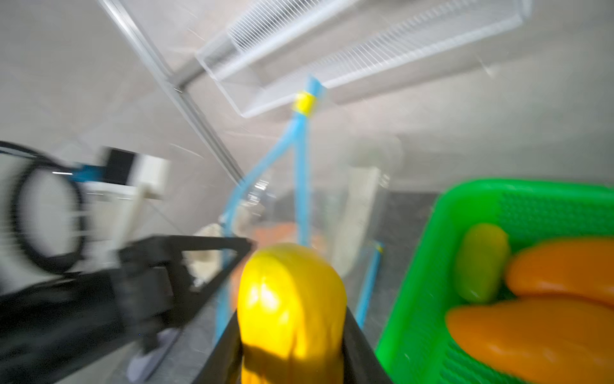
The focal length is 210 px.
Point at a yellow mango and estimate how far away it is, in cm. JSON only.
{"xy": [292, 305], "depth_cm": 6.5}
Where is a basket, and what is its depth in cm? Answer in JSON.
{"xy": [432, 265], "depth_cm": 28.4}
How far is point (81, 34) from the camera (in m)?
0.532
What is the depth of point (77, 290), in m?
0.141
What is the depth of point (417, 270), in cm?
27.5
